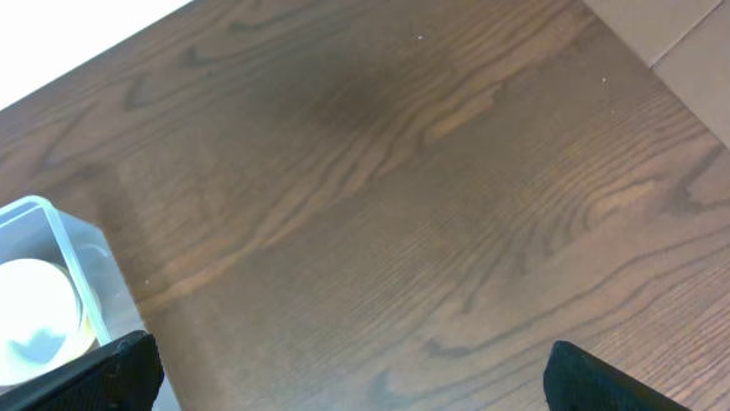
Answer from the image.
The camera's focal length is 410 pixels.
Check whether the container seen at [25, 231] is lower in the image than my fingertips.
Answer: No.
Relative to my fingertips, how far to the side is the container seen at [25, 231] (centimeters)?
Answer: Best guess: 32.7cm left.
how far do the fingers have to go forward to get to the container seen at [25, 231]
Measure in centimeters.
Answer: 28.9cm forward.
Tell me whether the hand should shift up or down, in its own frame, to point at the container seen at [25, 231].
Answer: Move the gripper down.
